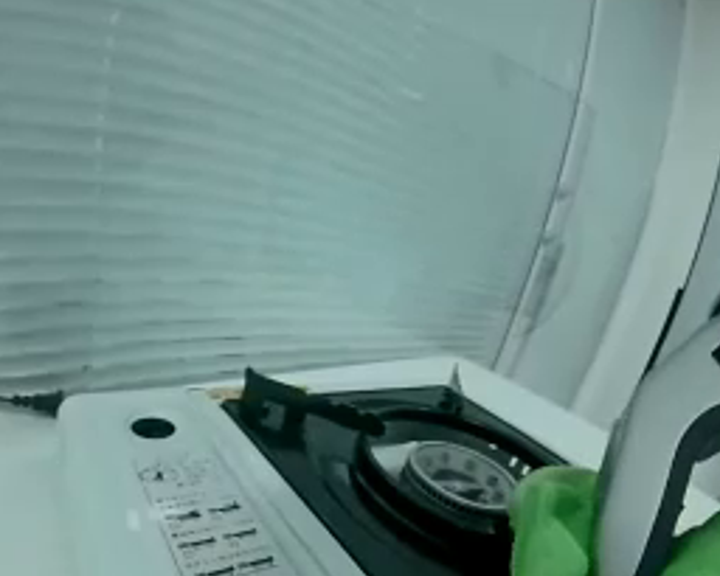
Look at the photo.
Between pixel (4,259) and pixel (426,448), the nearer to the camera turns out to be pixel (426,448).
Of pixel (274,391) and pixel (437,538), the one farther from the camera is pixel (274,391).
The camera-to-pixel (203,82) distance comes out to 16 inches.
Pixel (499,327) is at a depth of 38 inches.
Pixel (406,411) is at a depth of 11 inches.
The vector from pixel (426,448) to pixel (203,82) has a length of 15 inches.
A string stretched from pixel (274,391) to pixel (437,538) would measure 5 inches.
